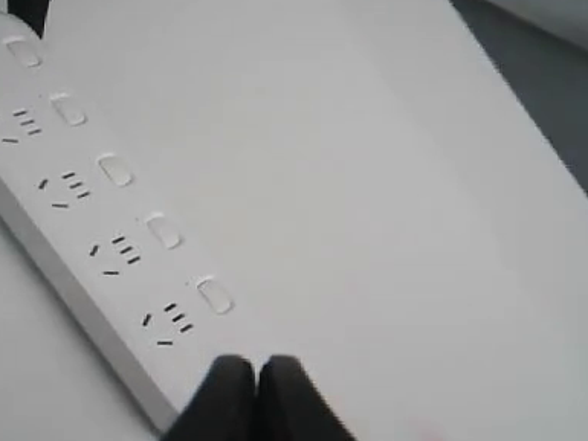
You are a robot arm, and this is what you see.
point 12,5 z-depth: 41.7 centimeters
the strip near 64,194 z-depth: 36.4 centimeters
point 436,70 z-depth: 66.0 centimeters
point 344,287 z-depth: 46.4 centimeters
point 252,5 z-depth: 58.6 centimeters
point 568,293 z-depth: 57.0 centimeters
